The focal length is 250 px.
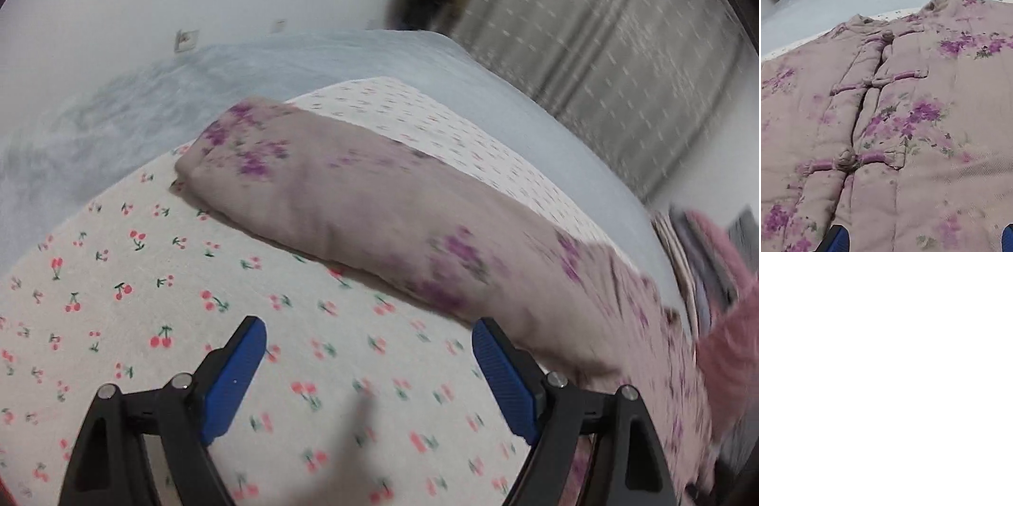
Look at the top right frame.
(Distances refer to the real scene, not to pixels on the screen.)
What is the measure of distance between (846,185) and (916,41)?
0.668ft

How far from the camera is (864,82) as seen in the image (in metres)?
0.27

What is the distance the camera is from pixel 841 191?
0.18 m

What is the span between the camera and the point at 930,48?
278mm

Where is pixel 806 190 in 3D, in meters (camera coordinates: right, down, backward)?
(-0.065, 0.049, -0.187)

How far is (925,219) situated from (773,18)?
1.23 metres

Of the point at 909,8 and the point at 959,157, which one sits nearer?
the point at 959,157

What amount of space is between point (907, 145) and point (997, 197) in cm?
7.8

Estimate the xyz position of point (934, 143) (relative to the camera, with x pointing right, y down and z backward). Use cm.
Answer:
(3.4, 1.3, -17.7)

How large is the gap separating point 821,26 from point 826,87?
0.38 metres

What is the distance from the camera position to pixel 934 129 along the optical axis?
0.617ft

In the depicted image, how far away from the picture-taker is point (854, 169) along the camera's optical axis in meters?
0.19

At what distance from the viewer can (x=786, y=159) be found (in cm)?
22.4

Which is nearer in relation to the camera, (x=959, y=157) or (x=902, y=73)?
(x=959, y=157)

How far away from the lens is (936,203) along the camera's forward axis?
145mm

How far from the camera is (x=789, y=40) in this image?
62.3 cm

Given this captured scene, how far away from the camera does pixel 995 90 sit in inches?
7.71

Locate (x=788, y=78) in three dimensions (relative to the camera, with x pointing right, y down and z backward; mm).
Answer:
(-150, -74, -353)

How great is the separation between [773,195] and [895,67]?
0.597 feet

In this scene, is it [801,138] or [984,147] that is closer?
[984,147]

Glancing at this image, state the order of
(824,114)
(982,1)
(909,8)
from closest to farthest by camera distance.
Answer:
1. (824,114)
2. (982,1)
3. (909,8)

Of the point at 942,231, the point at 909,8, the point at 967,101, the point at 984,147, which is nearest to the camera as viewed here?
the point at 942,231

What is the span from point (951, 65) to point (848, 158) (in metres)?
0.14
